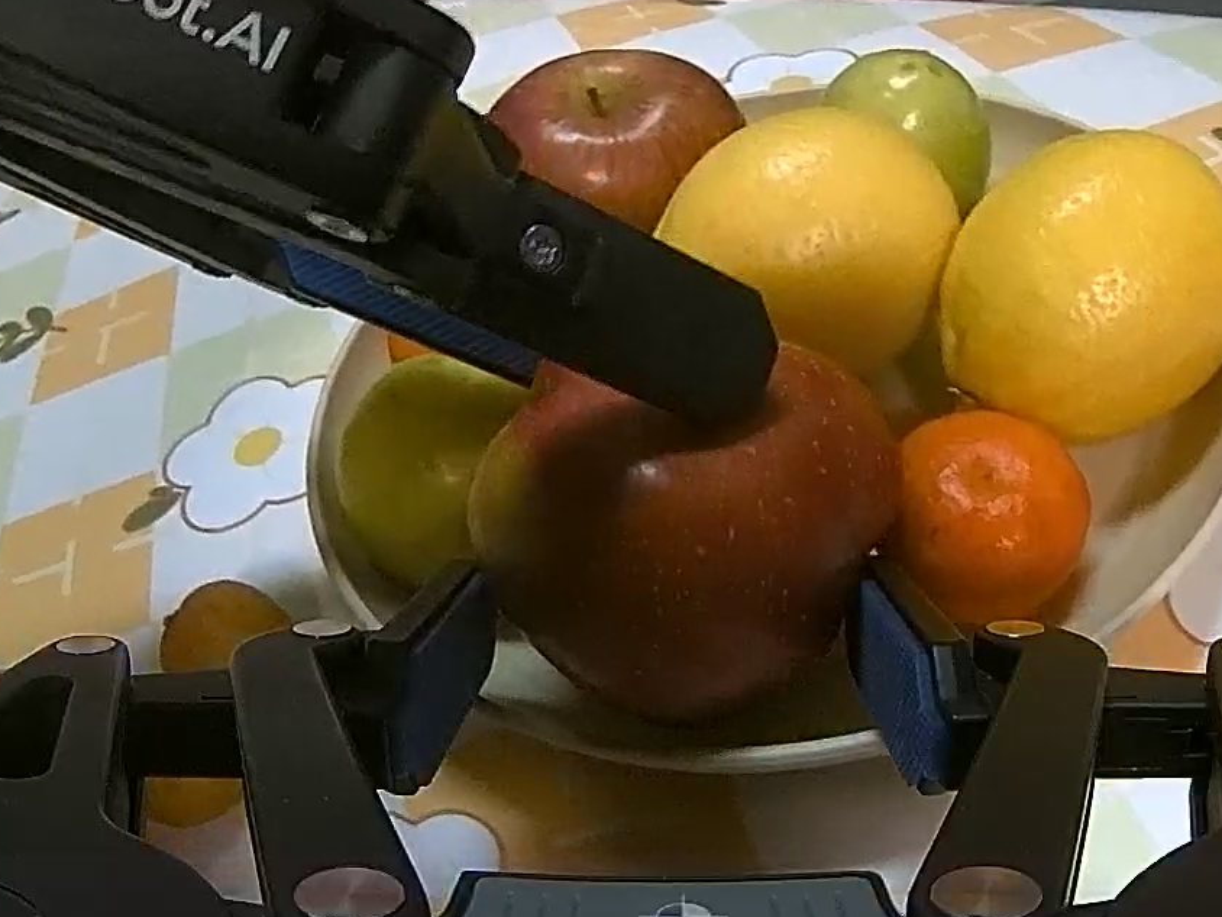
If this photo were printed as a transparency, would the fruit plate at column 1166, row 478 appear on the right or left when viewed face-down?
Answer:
left
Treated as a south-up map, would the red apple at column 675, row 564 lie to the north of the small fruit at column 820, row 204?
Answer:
yes
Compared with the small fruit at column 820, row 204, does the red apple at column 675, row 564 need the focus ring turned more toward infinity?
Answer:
no
